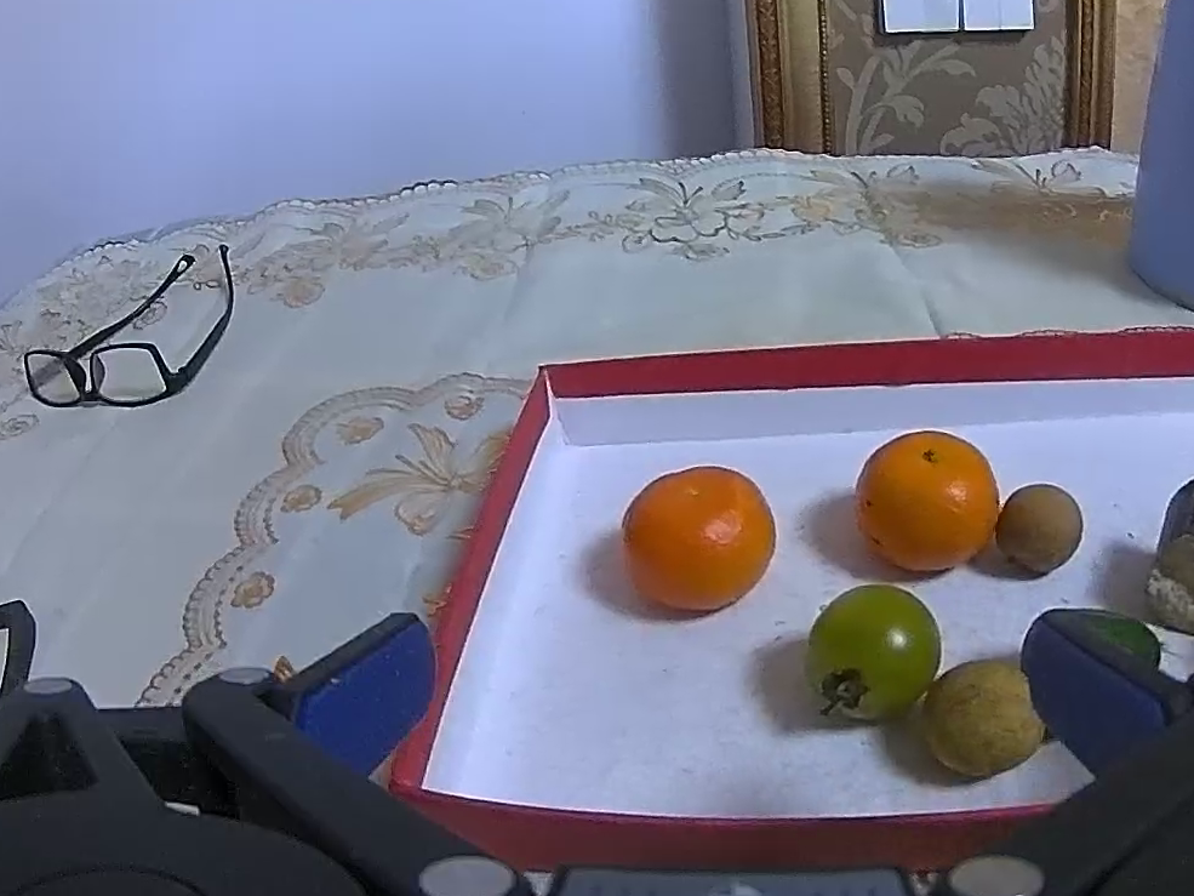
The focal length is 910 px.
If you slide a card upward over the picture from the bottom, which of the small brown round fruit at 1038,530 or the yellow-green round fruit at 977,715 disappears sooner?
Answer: The yellow-green round fruit
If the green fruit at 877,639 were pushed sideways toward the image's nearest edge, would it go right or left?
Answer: Right
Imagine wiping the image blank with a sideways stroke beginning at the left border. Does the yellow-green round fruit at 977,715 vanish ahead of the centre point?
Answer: No
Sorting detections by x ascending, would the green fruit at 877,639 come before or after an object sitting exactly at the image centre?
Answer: After
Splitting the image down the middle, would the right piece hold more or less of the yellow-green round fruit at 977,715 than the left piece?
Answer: More
